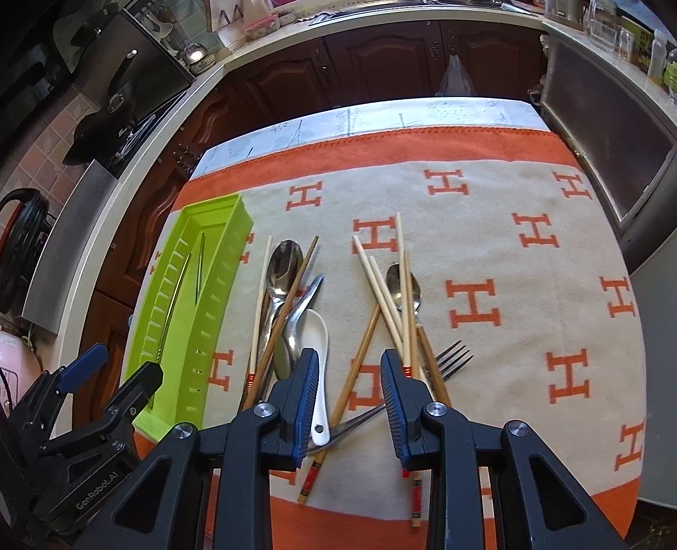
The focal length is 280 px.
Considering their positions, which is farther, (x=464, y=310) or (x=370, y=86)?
(x=370, y=86)

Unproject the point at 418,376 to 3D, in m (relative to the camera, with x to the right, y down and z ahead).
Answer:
(0.061, 0.078, 0.196)

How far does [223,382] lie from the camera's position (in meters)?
0.256

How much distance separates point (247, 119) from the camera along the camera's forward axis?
33.59 inches

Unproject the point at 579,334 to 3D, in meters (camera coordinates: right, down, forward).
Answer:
(0.217, 0.050, 0.171)

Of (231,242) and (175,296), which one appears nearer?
(231,242)

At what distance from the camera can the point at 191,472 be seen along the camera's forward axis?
0.050 metres

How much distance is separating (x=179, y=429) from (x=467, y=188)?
321 millimetres

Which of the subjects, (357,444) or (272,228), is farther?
(272,228)

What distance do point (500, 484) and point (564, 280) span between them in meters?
0.231

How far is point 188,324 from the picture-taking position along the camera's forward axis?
304mm

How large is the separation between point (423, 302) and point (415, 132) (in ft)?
0.827

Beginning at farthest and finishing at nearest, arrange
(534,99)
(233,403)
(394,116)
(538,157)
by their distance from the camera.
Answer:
(534,99), (394,116), (538,157), (233,403)

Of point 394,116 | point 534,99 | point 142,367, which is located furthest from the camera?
point 534,99

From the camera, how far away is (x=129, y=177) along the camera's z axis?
16.66 inches

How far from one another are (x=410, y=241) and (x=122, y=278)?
53.9 centimetres

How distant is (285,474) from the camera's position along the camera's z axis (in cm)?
19.6

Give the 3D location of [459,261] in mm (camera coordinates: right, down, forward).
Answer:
(113, -13, 240)

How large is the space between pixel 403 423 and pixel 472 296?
0.596 feet

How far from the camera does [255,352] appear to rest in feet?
0.810

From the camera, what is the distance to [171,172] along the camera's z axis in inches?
22.02

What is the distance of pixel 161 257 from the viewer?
31.4cm

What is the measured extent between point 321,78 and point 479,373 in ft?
3.119
